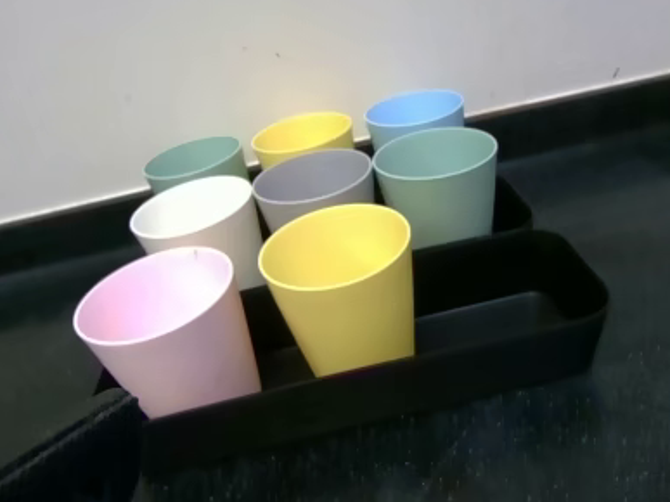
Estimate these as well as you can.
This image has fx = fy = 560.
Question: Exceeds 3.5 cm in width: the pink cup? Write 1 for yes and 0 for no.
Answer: 1

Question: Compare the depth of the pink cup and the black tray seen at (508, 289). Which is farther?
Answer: The black tray

